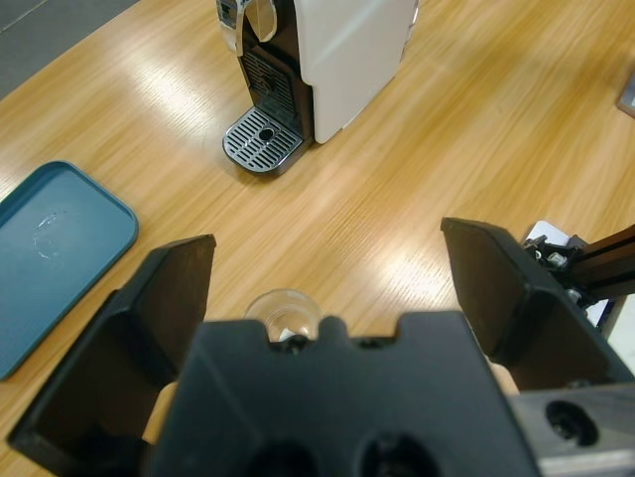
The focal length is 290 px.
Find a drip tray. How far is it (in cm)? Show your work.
Position in the image: (261, 144)
Endpoints: (232, 125), (289, 164)
Apparent span = √((289 - 232)² + (164 - 125)²) = 69 px
Real span ≈ 8.9 cm
Depth = focal length × real span / apparent span = 290 × 8.9 / 69 = 37.4 cm
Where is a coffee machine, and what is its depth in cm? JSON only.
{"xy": [316, 59], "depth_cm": 26.8}
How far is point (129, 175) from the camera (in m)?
0.375
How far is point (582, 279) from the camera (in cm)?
28.9
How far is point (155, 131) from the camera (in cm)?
39.6
